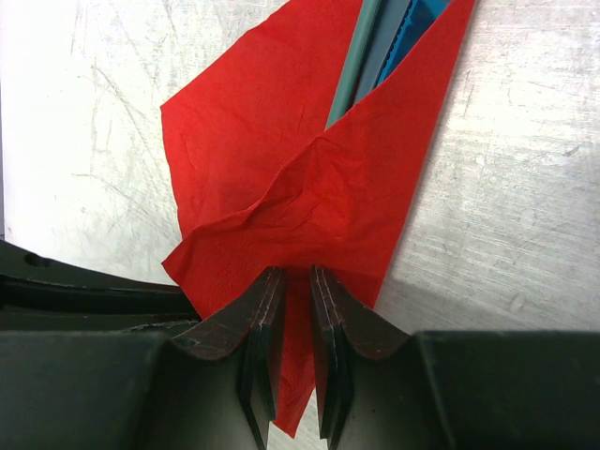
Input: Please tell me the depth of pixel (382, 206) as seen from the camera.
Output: about 5.5 inches
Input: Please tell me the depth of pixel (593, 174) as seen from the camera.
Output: about 4.2 inches
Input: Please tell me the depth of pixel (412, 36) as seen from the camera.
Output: about 5.3 inches
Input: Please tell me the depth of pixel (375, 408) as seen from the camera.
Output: about 2.0 inches
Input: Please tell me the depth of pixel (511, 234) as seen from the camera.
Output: about 4.8 inches
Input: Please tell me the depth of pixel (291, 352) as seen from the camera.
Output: about 5.8 inches
